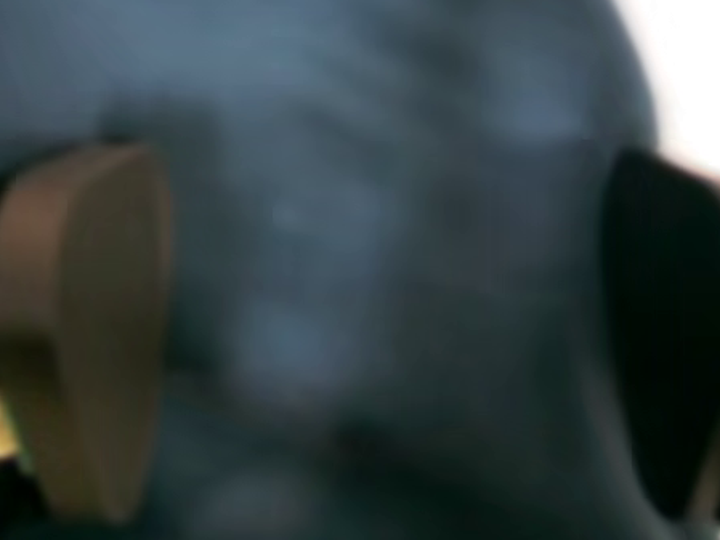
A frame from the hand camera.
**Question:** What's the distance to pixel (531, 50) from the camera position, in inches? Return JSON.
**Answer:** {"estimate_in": 4.3}

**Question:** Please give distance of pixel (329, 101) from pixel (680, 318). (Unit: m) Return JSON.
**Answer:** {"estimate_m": 0.050}

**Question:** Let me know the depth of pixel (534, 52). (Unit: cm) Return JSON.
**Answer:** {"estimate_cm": 11.0}

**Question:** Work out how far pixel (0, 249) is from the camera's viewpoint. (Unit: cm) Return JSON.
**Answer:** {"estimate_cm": 8.1}

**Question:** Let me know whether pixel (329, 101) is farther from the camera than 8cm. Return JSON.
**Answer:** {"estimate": true}

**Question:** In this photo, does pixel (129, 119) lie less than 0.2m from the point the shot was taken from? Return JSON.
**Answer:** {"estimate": true}

